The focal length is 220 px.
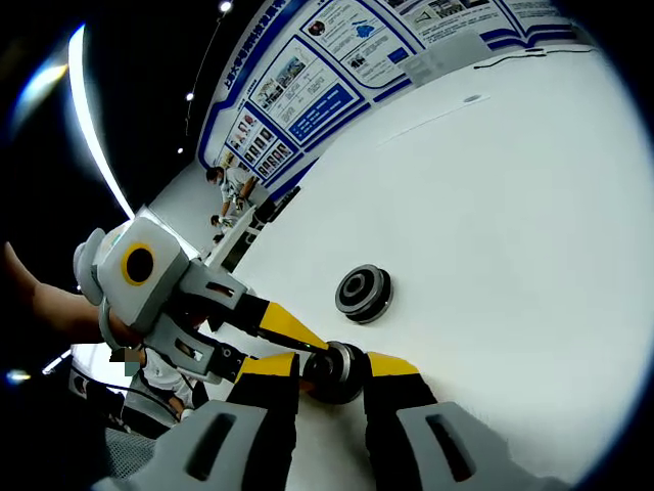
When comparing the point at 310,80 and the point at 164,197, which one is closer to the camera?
the point at 310,80

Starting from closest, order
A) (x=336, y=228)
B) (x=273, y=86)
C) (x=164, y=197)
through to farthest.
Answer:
1. (x=336, y=228)
2. (x=273, y=86)
3. (x=164, y=197)

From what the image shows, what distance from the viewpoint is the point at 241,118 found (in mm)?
2435

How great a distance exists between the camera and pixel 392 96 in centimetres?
160.3

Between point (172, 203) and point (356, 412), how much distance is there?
186.35 inches

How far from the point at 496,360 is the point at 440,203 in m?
0.143

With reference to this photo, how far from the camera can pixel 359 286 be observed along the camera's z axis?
156mm

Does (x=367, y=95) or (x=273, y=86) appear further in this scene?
(x=273, y=86)

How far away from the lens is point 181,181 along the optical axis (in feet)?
11.579

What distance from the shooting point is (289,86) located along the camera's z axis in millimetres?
1848

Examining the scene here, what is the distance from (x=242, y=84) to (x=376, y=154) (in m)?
2.749

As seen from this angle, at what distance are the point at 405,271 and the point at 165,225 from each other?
4587mm

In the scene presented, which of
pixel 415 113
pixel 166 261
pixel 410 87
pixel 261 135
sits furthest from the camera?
pixel 261 135

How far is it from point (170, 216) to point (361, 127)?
4213 millimetres

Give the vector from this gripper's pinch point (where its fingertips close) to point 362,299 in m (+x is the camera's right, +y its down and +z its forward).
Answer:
(0.017, -0.031, 0.018)

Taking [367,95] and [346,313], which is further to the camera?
[367,95]

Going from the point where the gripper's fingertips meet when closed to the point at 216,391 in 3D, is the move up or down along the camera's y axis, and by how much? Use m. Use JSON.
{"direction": "down", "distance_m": 0.135}

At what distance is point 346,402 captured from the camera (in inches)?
4.36

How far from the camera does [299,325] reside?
0.133m

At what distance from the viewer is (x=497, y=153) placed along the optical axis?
0.498 ft

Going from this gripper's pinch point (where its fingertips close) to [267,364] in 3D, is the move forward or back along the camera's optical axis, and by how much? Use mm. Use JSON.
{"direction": "back", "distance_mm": 40}

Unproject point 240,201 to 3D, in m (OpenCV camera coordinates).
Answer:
(-1.007, -0.582, 2.220)

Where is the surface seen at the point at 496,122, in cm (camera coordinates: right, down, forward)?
(21.3, -16.9, 17.9)

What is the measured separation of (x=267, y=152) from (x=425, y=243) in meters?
3.236

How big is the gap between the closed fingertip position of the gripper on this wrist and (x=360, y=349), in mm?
16

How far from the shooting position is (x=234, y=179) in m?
2.142

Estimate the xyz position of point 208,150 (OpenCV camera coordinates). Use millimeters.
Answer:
(-2289, -1920, 3271)
